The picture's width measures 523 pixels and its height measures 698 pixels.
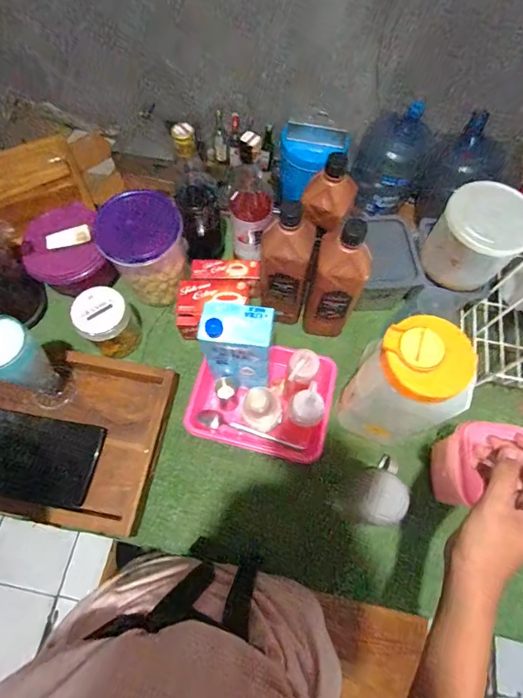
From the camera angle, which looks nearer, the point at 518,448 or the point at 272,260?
the point at 518,448

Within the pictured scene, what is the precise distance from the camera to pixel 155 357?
718 millimetres

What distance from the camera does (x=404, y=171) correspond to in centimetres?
158.6

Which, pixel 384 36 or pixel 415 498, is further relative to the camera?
pixel 384 36

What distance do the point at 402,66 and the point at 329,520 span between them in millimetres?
1514

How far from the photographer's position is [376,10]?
1297mm

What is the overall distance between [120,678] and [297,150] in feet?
5.401

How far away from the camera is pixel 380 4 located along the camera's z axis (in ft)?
4.186

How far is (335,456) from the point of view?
0.656 metres

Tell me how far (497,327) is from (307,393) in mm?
407

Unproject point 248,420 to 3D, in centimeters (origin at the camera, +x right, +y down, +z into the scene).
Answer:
(-2.1, 11.2, 62.8)

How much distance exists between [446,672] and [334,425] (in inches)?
14.04

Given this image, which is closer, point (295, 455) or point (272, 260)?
point (272, 260)

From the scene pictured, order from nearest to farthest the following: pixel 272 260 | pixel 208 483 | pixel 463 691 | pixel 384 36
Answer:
pixel 463 691
pixel 272 260
pixel 208 483
pixel 384 36

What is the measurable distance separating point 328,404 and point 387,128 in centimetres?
133.0

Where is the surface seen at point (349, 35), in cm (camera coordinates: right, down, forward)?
(30.6, -108.9, 137.8)

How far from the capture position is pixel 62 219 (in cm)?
68.6

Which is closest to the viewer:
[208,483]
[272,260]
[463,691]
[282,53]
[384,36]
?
[463,691]

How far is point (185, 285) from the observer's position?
27.43 inches

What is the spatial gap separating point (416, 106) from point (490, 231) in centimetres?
113.8

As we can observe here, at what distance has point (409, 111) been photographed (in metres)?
1.453

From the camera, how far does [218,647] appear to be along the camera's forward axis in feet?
1.069

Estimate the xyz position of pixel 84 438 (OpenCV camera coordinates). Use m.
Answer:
(-0.290, 0.148, 0.652)
